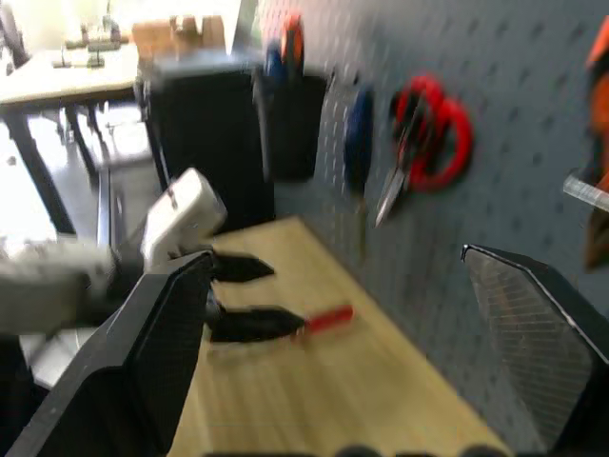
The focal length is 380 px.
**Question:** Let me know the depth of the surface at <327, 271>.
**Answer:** Approximately 0.524 metres.

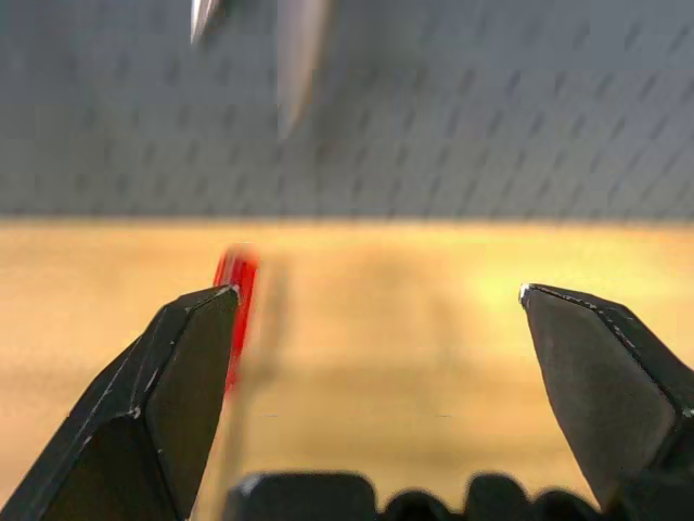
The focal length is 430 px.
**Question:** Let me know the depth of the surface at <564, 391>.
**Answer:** Approximately 0.087 metres.

